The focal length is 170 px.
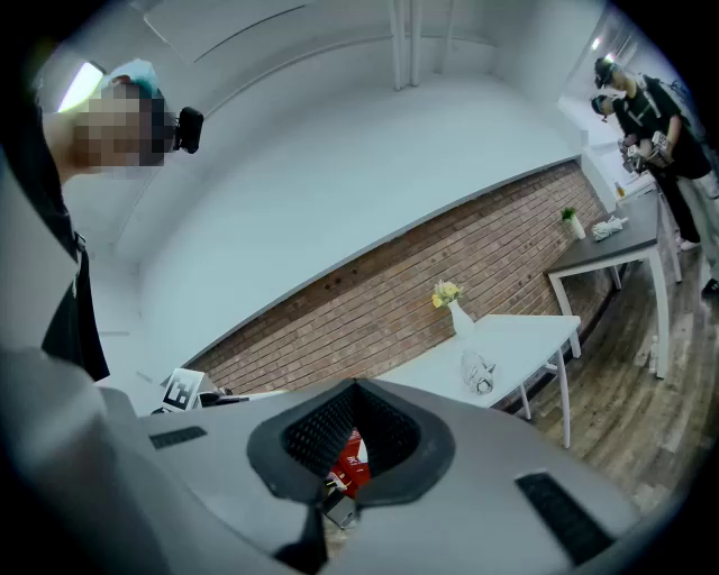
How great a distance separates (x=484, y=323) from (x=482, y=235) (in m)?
0.564

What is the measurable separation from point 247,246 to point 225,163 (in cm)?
99.0

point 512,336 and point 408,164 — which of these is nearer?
point 512,336

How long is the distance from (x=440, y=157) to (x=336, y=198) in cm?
73.5

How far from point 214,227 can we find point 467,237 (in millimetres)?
1790

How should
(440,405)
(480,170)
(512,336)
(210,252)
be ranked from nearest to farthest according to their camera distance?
(440,405) < (512,336) < (480,170) < (210,252)

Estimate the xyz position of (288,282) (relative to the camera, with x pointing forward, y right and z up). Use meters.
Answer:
(0.907, -0.400, 0.049)

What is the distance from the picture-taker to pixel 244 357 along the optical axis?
1.036 meters

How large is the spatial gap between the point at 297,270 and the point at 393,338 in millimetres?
663

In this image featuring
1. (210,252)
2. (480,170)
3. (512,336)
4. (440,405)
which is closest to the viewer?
(440,405)

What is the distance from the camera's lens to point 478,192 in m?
0.840

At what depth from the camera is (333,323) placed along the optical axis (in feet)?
3.234

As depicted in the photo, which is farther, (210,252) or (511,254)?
(210,252)

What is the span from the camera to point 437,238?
95.6 centimetres

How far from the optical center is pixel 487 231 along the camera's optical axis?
915mm

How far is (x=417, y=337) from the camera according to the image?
912 millimetres

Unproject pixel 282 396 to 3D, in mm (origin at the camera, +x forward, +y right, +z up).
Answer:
(79, -42, -57)

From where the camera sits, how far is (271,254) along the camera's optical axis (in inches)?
36.83

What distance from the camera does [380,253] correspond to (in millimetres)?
993

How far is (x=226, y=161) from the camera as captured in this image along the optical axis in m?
1.064

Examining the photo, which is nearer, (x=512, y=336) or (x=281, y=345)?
(x=512, y=336)

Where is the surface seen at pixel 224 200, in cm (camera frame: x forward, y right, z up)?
(102.6, -106.0, 71.1)

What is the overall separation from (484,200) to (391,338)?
44.26 inches
